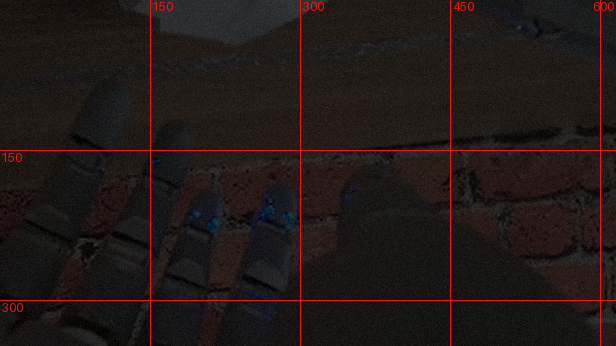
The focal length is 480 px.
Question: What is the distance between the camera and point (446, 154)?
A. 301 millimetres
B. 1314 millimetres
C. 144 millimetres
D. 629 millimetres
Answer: D.

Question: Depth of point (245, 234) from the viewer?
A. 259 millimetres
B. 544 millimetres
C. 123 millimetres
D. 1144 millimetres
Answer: B.

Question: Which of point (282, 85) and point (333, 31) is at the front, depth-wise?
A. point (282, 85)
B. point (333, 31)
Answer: B.

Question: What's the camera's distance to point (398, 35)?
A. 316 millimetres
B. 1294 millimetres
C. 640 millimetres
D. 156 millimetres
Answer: A.

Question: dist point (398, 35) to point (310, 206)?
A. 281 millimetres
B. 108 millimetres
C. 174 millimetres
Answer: A.

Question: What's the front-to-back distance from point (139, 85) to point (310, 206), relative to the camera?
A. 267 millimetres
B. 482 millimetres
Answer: A.

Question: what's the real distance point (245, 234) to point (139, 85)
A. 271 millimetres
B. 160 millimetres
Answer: A.

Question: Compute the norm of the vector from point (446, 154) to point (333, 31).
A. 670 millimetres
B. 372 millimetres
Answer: B.

